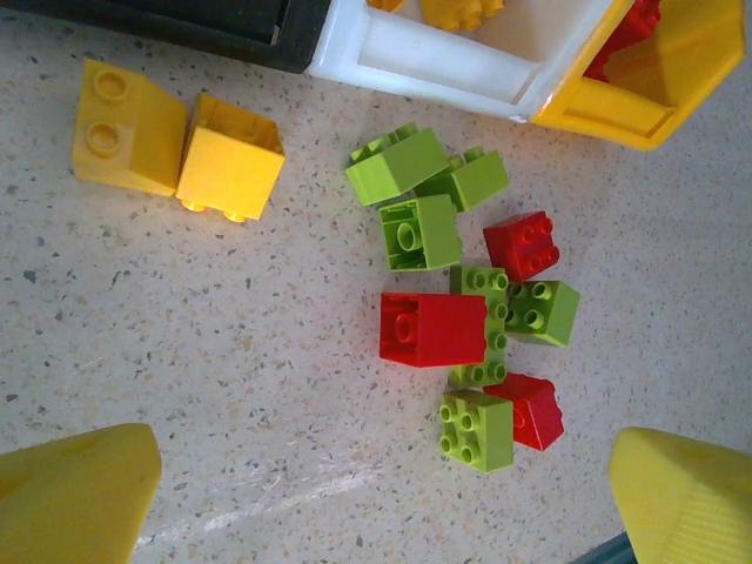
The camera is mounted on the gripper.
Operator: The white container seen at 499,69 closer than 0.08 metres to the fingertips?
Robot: nope
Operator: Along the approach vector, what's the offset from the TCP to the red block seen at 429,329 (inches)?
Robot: roughly 3.9 inches
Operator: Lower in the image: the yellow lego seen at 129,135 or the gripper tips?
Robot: the gripper tips
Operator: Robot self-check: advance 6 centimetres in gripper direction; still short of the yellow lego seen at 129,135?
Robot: yep
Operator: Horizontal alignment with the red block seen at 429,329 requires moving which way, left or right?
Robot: right
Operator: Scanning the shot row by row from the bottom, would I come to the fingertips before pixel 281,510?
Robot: nope
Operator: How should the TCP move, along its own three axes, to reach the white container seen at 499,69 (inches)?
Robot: 2.1 inches to the right / 2.5 inches up / 6.4 inches forward
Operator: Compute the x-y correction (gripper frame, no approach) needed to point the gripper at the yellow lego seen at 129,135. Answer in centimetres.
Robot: 7.9 centimetres to the left / 4.9 centimetres up
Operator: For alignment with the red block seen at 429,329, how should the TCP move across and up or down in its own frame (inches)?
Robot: 0.8 inches to the right / 1.4 inches down
